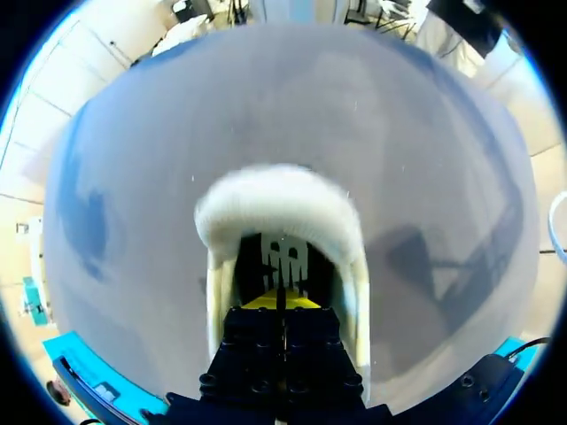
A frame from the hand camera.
* **camera depth of the surface at x=220, y=275 (cm):** 9.9
* **the surface at x=346, y=363 camera distance (cm):** 5.0
* **depth order the surface at x=123, y=219 vs the surface at x=207, y=368 - farther:** surface at x=123, y=219
* **depth at the surface at x=249, y=142 (cm):** 16.7
* **the surface at x=429, y=305 distance from viewpoint (cm):** 13.8
* **3D dist the surface at x=429, y=305 to the surface at x=123, y=219 (cm):** 36.9
* **distance the surface at x=207, y=368 to the surface at x=346, y=363 (cm):** 18.6
